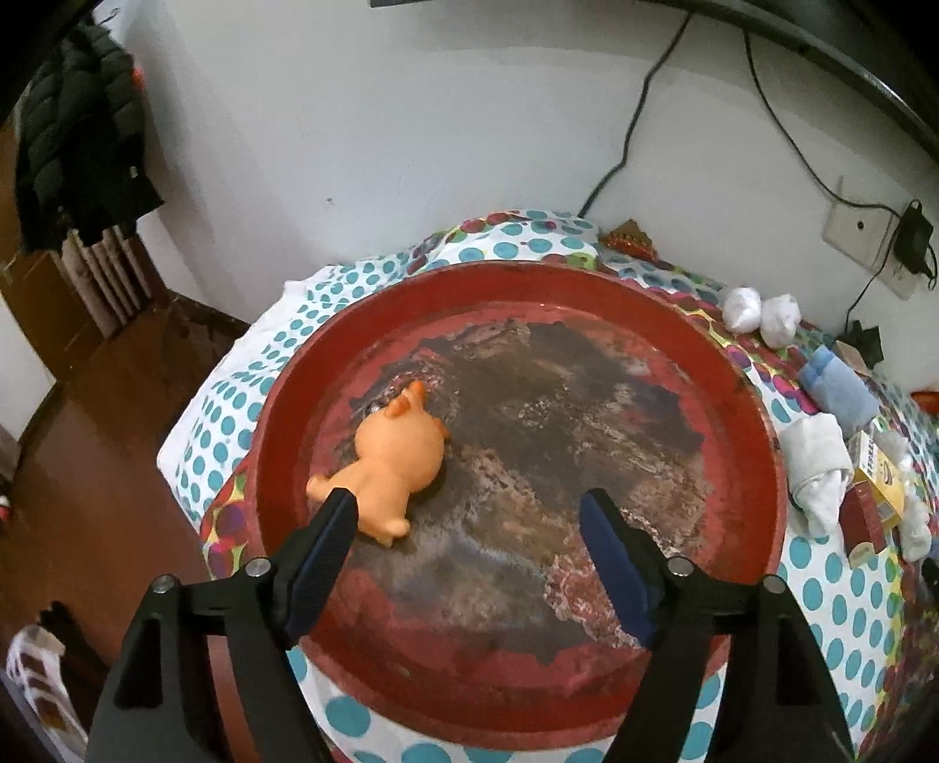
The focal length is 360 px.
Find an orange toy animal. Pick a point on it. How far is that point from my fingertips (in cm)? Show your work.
Where the fingertips would meet: at (467, 493), depth ≈ 13.1 cm
Orange toy animal: at (395, 464), depth ≈ 16.9 cm
Forward = object depth − fingertip depth = 16.9 − 13.1 = 3.8 cm
Right of the fingertips ≈ -3.5 cm
Down from the fingertips ≈ -0.3 cm
Straight-line distance = √(forward² + right² + down²) = √(3.8² + (-3.5)² + (-0.3)²) = 5.2 cm
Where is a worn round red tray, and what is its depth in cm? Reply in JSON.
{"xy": [757, 470], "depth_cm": 17.1}
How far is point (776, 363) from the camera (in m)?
0.259
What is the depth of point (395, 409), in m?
0.172
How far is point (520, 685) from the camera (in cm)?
13.3
